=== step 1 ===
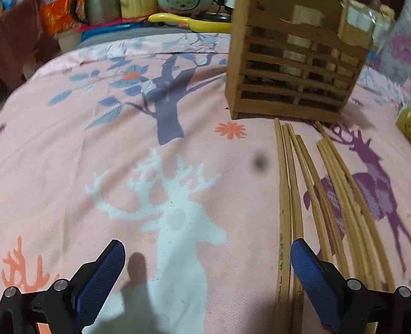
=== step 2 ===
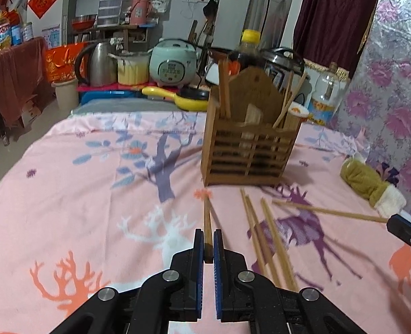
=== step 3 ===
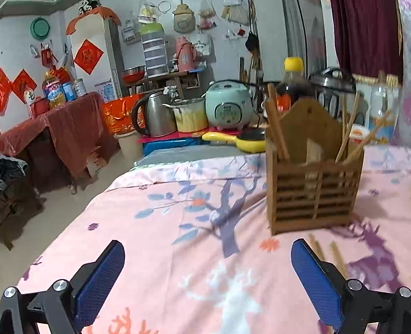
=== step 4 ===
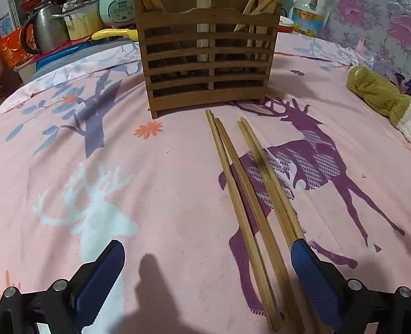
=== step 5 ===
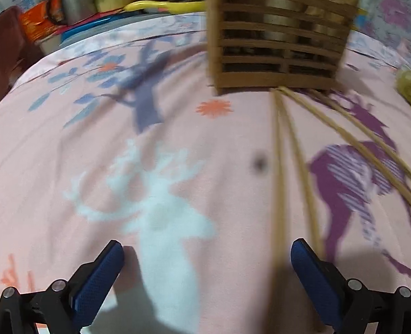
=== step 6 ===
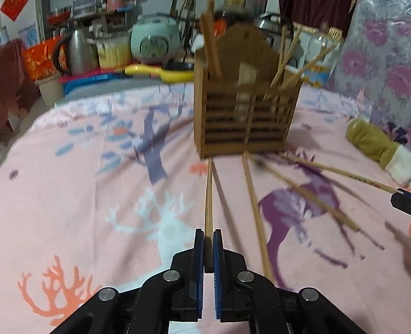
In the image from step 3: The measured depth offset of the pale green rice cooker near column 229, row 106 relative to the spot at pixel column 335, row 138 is 55.9 cm.
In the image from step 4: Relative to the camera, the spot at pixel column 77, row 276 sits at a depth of 6.8 cm.
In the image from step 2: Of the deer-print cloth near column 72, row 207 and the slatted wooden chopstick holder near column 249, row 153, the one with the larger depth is the slatted wooden chopstick holder.
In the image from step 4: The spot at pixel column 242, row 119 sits 21.7 cm from the camera.
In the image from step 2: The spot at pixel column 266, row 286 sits 6.4 cm from the camera.
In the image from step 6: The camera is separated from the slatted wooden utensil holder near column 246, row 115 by 27.8 cm.
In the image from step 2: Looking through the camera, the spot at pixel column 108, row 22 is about 147.9 cm away.
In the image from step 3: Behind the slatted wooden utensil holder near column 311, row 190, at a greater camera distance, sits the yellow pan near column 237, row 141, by 42.2 cm.
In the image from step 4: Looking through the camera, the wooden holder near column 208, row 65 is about 19.8 cm away.
